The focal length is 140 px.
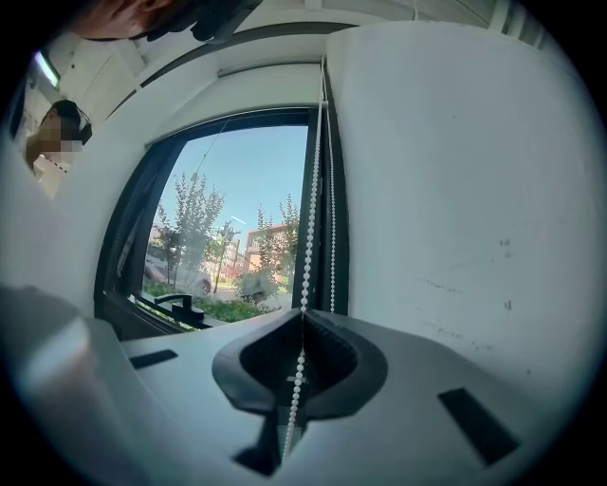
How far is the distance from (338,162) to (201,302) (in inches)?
19.46

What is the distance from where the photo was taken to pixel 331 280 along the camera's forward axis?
197mm

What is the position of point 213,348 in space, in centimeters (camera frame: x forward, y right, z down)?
(4.7, -3.9, 4.6)

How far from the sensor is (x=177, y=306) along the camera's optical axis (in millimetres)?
313

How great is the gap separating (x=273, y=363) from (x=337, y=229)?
0.186 metres

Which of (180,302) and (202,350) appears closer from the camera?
(202,350)

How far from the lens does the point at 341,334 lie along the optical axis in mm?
65

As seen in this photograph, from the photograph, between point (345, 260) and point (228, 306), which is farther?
point (228, 306)

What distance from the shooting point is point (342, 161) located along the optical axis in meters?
0.256

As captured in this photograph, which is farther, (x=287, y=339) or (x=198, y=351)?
(x=287, y=339)

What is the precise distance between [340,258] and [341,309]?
2.82 inches

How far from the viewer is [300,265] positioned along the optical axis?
0.837 feet

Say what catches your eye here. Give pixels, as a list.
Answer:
- window (238,228)
- thin pale bar (287,105)
- chain (311,218)

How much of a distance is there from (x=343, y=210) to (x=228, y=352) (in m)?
0.224

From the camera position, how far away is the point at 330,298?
0.622ft

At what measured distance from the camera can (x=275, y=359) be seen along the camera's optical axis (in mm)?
66

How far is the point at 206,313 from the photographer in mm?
336

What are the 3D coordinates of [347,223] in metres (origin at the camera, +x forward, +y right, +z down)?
(0.218, 0.068, -0.027)
